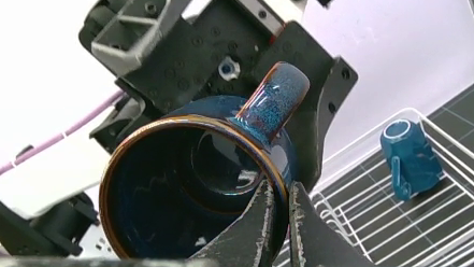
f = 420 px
**Is the smaller blue mug located at <408, 153> over 15cm across?**
No

**compared to the smaller blue mug located at <408, 153>, is the dark blue mug located at <184, 176> farther from or closer to the camera?**
Closer

**The dark blue mug located at <184, 176> is the target. Does the white dish rack located at <463, 224> need to go farther from the camera or closer to it to reach it? Answer with one word.**
Closer

**is the smaller blue mug located at <408, 153> down or up from the white dish rack located at <463, 224> in the photo? one word answer**
Up

**What horizontal direction, left or right, takes the smaller blue mug located at <408, 153> to the dark blue mug located at <184, 176> in this picture?**
Left

**Which direction on screen, down or up, brings the dark blue mug located at <184, 176> to the white dish rack located at <463, 224>?**
Down

**Left or right: which way does the white dish rack located at <463, 224> travel to reach the dark blue mug located at <184, 176> in this shot?**
Left

